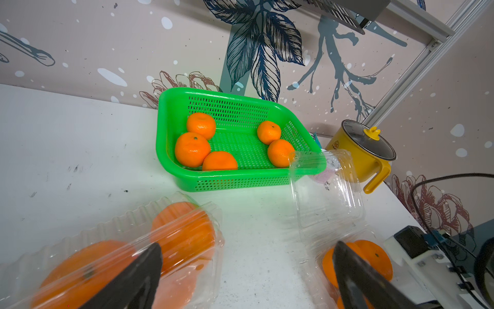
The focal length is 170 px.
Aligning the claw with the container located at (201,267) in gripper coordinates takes 1.7 inches left and 3.4 inches down.
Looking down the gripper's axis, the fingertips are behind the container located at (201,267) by 1.7 inches.
